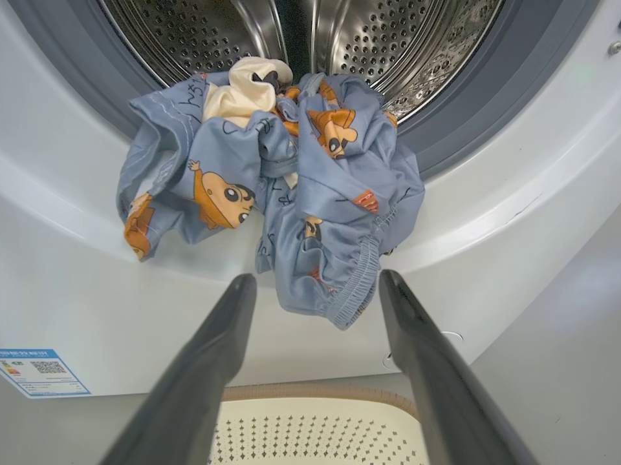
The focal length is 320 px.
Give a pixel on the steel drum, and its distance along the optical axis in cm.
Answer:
[366, 45], 45.5 cm

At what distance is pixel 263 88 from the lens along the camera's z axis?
0.186 metres

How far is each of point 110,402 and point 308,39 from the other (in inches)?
20.80

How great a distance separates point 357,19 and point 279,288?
42.6cm

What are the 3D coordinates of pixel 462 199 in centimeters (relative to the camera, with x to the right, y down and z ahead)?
(12.6, -2.7, 25.6)

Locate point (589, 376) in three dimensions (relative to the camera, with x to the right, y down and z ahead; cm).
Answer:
(45.7, 23.8, 48.4)

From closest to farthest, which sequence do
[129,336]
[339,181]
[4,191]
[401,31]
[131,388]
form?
1. [339,181]
2. [4,191]
3. [129,336]
4. [131,388]
5. [401,31]

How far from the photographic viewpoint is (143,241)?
170mm

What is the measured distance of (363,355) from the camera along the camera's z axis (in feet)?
1.268

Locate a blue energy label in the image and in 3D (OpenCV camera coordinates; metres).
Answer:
(32, 371), at (-0.281, 0.141, 0.323)

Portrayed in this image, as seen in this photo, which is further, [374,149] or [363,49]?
[363,49]

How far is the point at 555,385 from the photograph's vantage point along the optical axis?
466mm

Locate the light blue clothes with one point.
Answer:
[288,194]

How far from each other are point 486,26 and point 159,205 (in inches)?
10.34

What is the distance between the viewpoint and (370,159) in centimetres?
18.3

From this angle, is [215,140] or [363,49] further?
[363,49]

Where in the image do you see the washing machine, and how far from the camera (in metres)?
(10, 258), 0.219 metres

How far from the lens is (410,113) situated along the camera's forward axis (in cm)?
27.2

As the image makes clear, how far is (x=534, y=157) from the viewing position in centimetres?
23.5

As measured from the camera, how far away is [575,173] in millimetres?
229

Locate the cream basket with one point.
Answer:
(314, 427)

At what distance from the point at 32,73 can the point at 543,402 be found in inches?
25.78
